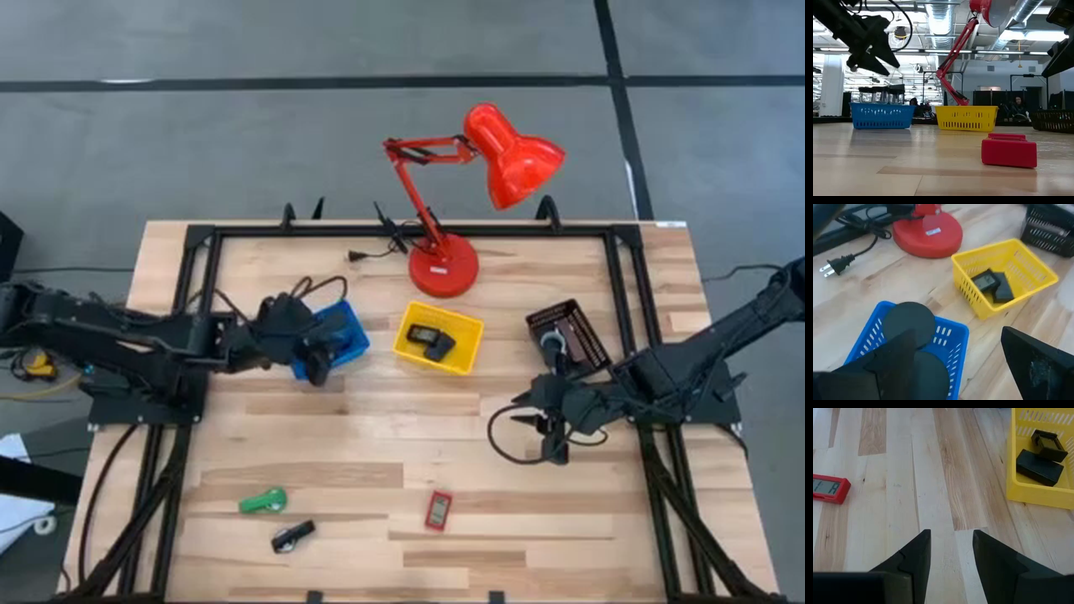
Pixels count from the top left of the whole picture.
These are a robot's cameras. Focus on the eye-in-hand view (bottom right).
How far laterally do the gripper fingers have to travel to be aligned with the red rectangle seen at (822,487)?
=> Just about 16.9 cm left.
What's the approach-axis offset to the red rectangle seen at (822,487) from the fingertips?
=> It's 14.6 cm.
